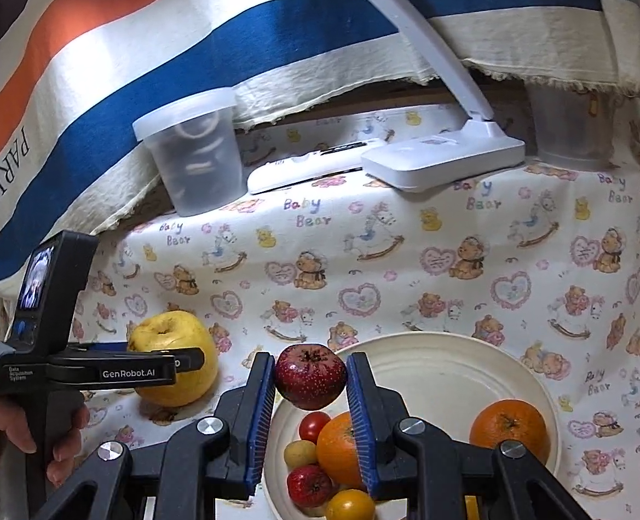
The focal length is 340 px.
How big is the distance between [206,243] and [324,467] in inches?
8.30

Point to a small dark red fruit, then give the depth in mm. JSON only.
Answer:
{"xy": [311, 375], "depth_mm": 107}

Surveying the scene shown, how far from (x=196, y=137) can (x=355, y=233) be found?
0.161 m

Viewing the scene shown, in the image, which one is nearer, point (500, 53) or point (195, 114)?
point (500, 53)

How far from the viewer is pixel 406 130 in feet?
1.053

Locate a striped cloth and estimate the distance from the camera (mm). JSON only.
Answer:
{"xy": [146, 32], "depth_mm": 268}

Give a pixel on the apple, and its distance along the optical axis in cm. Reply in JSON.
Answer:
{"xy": [187, 329], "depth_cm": 27.1}

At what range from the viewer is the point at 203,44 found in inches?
11.09

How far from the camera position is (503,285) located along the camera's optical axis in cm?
24.9

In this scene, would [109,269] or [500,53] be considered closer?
[500,53]

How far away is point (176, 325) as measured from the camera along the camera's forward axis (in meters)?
0.272

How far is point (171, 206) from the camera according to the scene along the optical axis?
0.360 meters

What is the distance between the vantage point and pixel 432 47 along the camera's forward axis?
20.7 cm

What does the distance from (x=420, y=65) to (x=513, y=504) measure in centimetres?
29.4

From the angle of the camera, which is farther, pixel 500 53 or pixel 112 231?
pixel 112 231

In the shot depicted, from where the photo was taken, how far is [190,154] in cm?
27.5

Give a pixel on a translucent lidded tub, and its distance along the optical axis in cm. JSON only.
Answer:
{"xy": [196, 158], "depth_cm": 27.8}

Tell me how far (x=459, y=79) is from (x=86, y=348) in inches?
14.69

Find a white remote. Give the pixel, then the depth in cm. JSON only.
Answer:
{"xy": [305, 169], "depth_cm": 30.1}

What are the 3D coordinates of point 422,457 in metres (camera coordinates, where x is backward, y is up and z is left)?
(-0.063, -0.044, -0.023)

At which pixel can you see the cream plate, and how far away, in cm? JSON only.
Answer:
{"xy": [448, 371], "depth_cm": 24.2}

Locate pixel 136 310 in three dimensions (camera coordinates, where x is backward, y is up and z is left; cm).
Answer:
(-36.1, -5.9, 22.2)

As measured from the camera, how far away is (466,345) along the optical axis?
0.800 feet
